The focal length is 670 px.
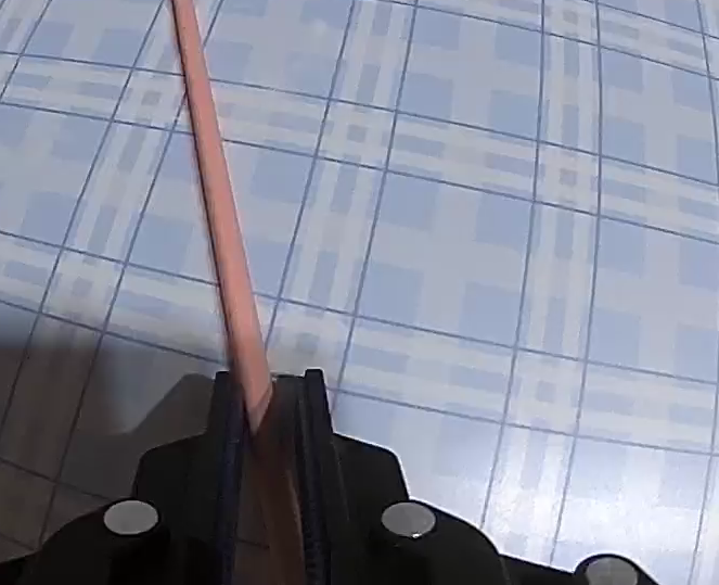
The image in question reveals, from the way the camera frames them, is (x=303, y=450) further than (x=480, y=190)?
No

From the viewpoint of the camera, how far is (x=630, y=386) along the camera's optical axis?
139 mm

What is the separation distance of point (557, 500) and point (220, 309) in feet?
0.272

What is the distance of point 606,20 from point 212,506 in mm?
162

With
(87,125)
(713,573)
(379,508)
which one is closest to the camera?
(379,508)

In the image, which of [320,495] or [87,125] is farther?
[87,125]

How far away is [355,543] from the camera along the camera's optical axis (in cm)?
7.8

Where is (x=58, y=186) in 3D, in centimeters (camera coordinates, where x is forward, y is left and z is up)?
(14.7, 7.2, 2.5)

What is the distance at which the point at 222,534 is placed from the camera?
77mm

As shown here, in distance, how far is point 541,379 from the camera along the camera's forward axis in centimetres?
13.9

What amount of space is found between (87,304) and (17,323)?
18mm

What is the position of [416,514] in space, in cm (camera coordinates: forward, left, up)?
(8.0, -0.8, -2.8)

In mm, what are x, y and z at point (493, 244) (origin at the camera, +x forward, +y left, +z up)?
(148, -30, 10)

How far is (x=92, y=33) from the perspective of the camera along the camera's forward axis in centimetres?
16.1

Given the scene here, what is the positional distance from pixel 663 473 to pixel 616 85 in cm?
9.8

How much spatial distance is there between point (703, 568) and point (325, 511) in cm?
10.1

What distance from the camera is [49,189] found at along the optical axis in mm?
147

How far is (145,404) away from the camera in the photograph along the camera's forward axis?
5.27 inches

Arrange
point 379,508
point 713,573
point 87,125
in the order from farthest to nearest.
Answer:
point 87,125 > point 713,573 > point 379,508

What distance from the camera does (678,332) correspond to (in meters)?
0.143

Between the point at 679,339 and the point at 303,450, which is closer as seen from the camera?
the point at 303,450

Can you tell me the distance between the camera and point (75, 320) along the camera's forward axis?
138mm

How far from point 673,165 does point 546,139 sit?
3.6cm
